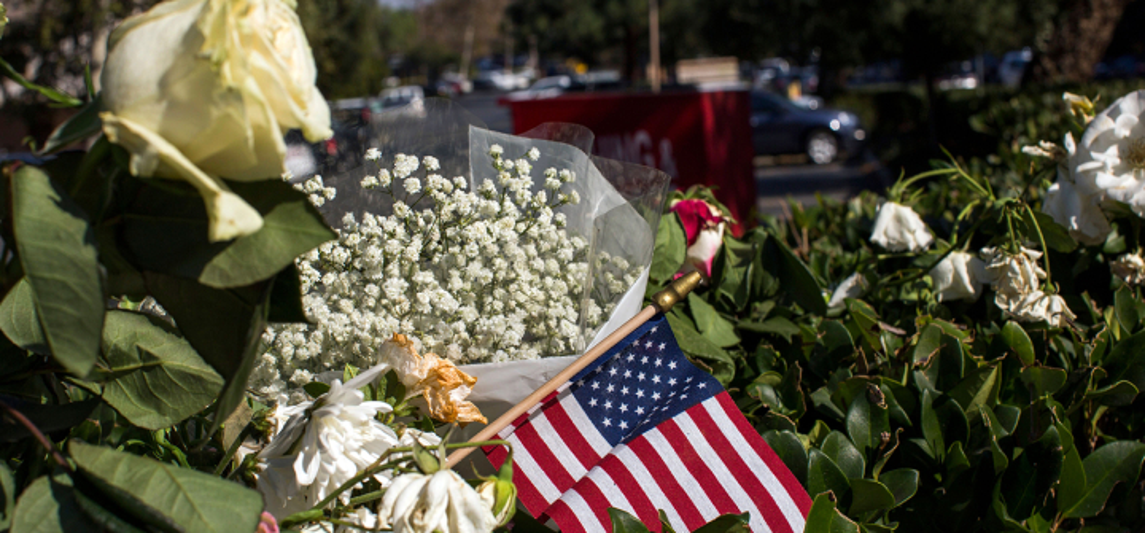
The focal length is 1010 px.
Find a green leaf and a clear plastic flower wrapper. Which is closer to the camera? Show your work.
Green leaf: pixel (59, 268), depth: about 34.8 cm
Clear plastic flower wrapper: pixel (469, 253), depth: about 53.9 cm
Depths: 34.8 < 53.9
Closer: green leaf
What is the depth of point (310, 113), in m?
0.357
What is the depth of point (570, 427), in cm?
55.5
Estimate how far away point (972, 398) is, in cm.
62.8
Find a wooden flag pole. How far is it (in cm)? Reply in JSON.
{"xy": [582, 361], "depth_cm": 51.5}
